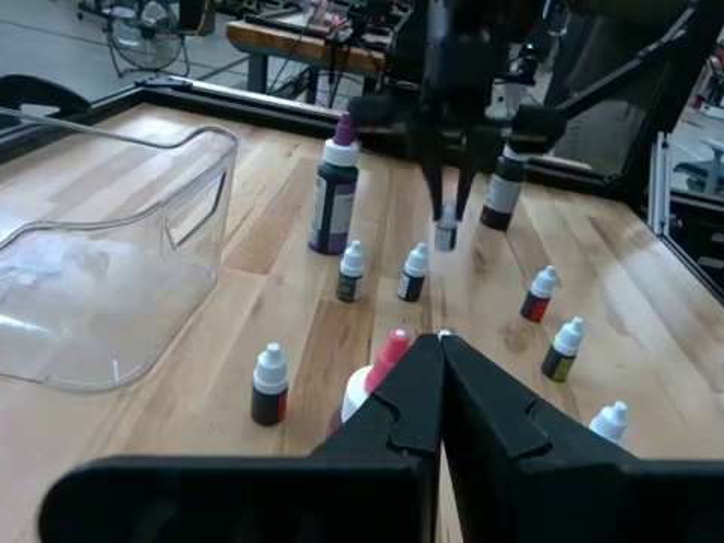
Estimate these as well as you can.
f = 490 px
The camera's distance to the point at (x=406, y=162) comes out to 70.2cm.
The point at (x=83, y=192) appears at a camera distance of 46.1cm.
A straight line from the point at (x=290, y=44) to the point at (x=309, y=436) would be 137.9cm long.
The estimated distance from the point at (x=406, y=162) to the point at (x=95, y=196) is 40.0cm.
